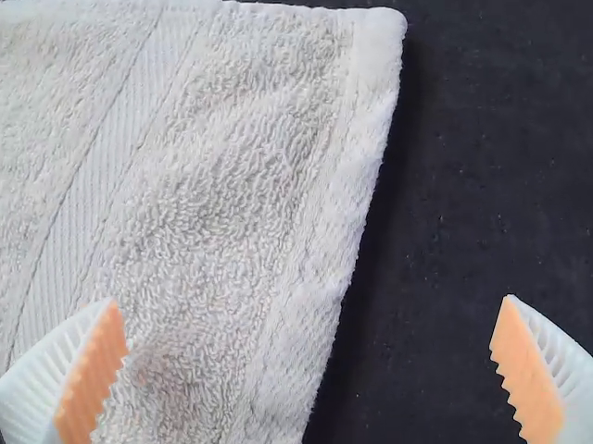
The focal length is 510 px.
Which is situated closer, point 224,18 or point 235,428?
point 235,428

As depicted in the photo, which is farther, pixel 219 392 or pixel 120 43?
pixel 120 43

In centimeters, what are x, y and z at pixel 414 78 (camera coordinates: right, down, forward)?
(3.4, -4.8, 14.8)

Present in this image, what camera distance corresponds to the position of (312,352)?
118 mm

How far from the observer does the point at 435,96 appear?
146 millimetres

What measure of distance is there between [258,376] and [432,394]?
4.3 cm

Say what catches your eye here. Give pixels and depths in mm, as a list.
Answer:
- towel (219, 203): 133 mm

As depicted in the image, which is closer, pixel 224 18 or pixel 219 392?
pixel 219 392

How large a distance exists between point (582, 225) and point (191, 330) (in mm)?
115

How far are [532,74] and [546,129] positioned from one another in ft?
0.071

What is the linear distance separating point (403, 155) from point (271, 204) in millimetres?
40

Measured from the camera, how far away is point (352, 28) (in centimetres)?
15.1

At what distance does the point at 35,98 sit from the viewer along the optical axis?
0.150 metres

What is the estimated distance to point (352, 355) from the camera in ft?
0.404

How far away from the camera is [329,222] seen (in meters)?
0.129

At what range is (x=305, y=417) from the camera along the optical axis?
114 millimetres

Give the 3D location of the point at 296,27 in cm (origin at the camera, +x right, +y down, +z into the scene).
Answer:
(-0.2, -6.7, 15.4)

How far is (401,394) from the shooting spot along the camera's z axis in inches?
4.70
